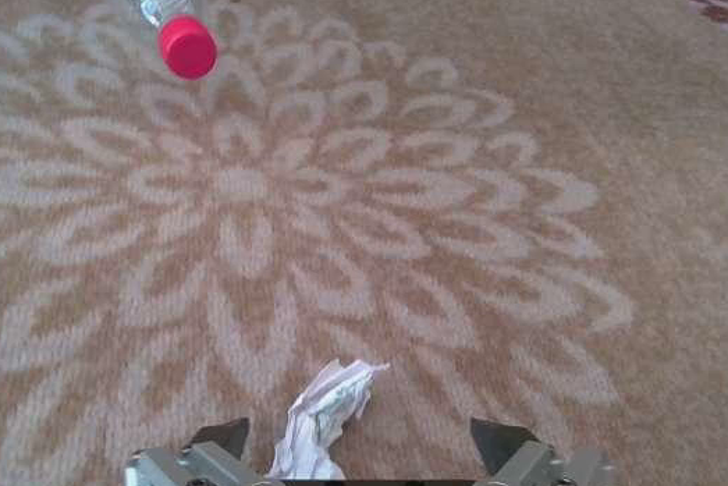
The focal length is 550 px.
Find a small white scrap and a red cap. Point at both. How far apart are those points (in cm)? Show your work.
Small white scrap: at (338, 394), depth: about 22.5 cm
Red cap: at (188, 46), depth: about 30.9 cm
Gap across the image: about 20.4 cm
Depth gap = 30.9 - 22.5 = 8.4 cm
Distance = sqrt(gap across the image^2 + depth gap^2) = sqrt(20.4^2 + 8.4^2) = 22.1 cm
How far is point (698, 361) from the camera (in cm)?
28.2
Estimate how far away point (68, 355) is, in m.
0.23
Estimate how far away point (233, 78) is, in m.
0.37
